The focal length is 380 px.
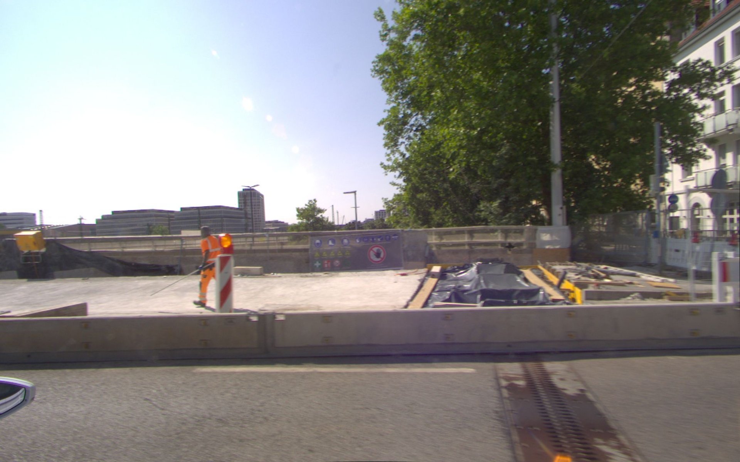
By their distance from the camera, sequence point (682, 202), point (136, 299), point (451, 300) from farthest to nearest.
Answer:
point (682, 202) → point (136, 299) → point (451, 300)

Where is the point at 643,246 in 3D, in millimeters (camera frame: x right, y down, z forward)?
(9986, 300, 13856)

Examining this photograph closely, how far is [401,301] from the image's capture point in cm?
847

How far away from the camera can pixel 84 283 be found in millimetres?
11967

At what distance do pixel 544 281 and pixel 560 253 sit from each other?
432cm

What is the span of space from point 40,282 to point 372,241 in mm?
11146

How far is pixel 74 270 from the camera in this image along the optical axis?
14.6m

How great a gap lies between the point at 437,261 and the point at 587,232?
7.07m

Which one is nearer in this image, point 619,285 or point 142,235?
point 619,285

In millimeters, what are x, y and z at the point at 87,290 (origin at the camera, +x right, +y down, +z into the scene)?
(-8092, 1441, 10808)

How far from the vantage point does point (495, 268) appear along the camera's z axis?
11013mm

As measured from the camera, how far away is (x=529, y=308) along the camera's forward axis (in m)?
6.45

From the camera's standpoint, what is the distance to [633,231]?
14.1m

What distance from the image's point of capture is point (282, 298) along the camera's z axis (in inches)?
361

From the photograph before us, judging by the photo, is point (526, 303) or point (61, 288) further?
point (61, 288)

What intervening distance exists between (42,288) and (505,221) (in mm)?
15991

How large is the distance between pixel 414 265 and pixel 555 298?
279 inches

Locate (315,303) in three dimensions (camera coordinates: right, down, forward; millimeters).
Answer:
(-1228, 1425, 8497)

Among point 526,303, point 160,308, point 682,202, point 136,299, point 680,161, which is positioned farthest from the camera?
point 682,202

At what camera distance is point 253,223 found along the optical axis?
3849 cm

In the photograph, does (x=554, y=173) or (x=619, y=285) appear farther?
(x=554, y=173)

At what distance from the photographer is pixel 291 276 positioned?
12468 millimetres

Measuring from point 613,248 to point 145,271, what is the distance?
18243 millimetres
